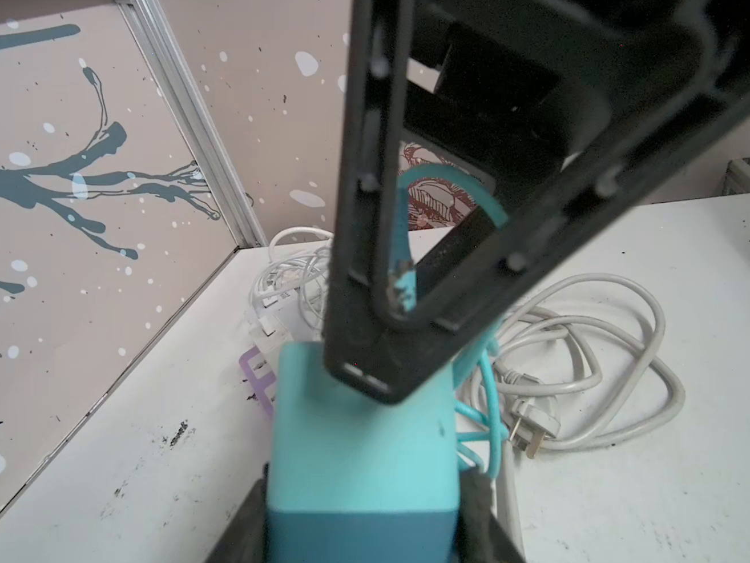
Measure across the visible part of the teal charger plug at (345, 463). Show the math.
Real span ≈ 3.9 cm
Opposite edges: (270, 463), (456, 463)
Apparent span = 456 - 270 = 186 px
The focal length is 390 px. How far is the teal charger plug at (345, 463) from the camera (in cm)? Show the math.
Depth = focal length * real span / apparent span = 390 * 3.9 / 186 = 8.2 cm
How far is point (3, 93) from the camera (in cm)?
42.4
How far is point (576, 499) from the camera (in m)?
0.237
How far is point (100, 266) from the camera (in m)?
0.509
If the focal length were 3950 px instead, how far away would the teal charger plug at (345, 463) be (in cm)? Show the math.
Depth = focal length * real span / apparent span = 3950 * 3.9 / 186 = 82.8 cm
